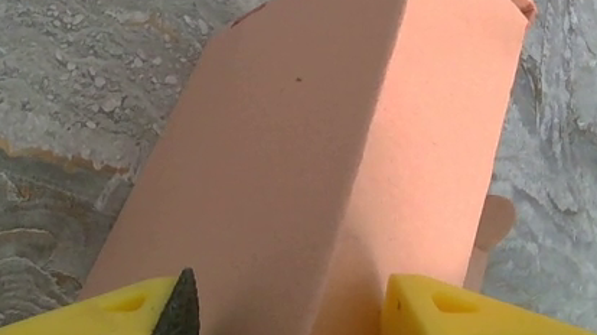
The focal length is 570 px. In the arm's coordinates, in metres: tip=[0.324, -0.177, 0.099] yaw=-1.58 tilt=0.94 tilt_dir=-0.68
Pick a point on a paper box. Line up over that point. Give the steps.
Paper box: at (343, 153)
Where the gripper would land: (286, 307)
Error right in the picture ≈ 0.008 m
Error up in the picture ≈ 0.026 m
Picture right, in the arm's axes = (cos(yaw), sin(yaw)) = (cos(-1.58), sin(-1.58)) = (-0.009, -1.000)
Picture up, in the arm's axes = (-sin(yaw), cos(yaw)) = (1.000, -0.009)
Move = error right · picture right + error up · picture up = 0.008 · (-0.009, -1.000) + 0.026 · (1.000, -0.009) = (0.026, -0.008) m
Goal = tip + move = (0.324, -0.177) + (0.026, -0.008) = (0.350, -0.185) m
Distance to move = √(0.026² + (-0.008)²) = 0.027 m
Already lined up (within 0.02 m)? 0.027 ≥ 0.02, so no
